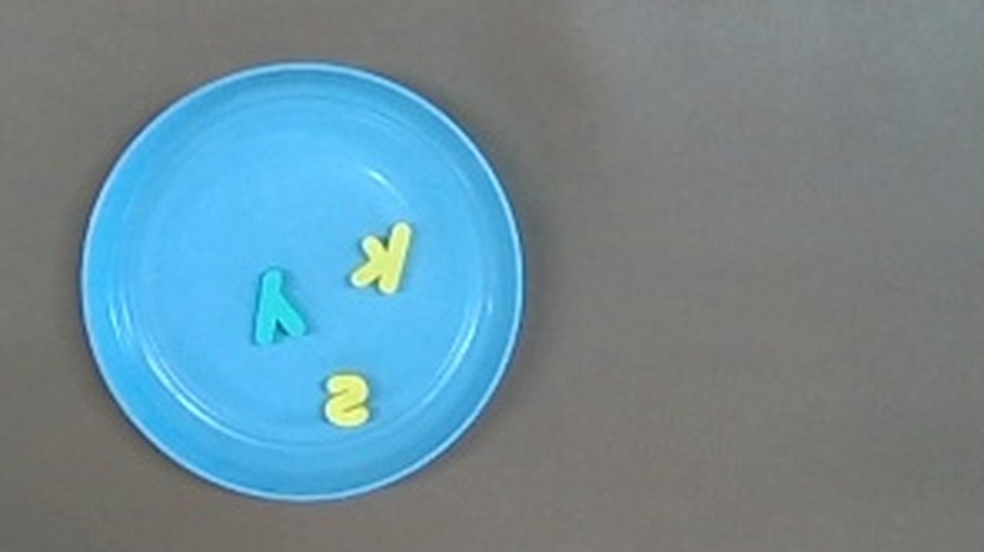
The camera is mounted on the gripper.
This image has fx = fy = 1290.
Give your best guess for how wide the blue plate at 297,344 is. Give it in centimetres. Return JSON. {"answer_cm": 19.7}
